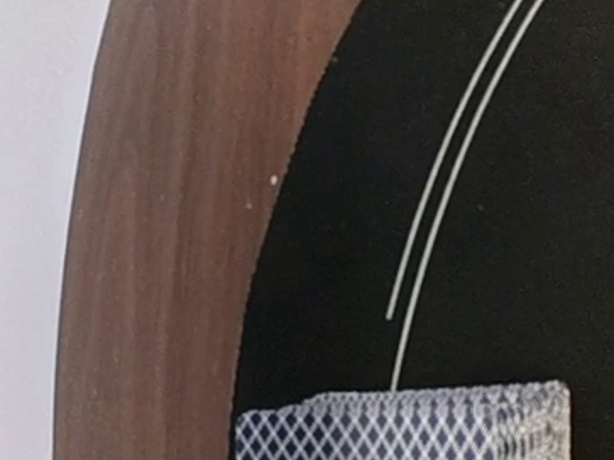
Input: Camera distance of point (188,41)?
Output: I'd estimate 221 mm.
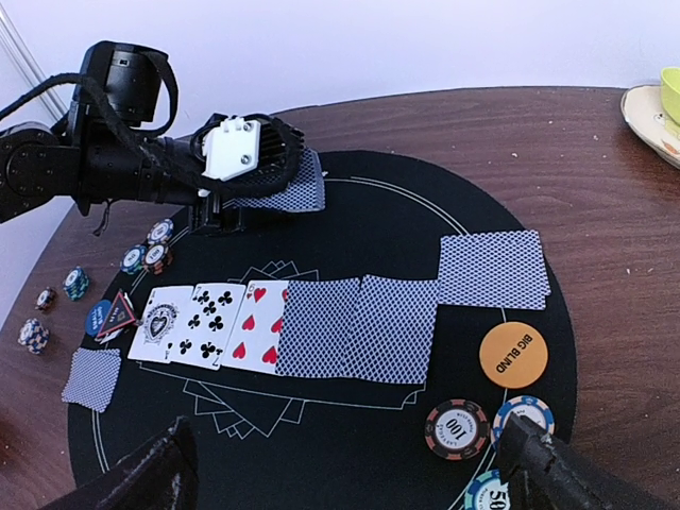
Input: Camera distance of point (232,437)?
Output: I'd estimate 236 mm.
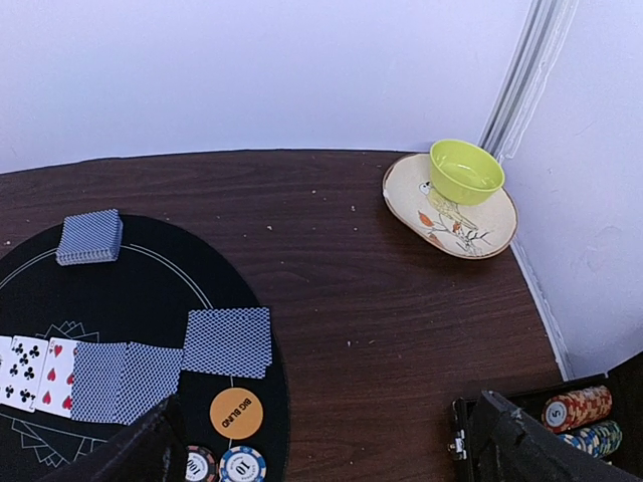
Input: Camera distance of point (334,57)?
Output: I'd estimate 421 mm.
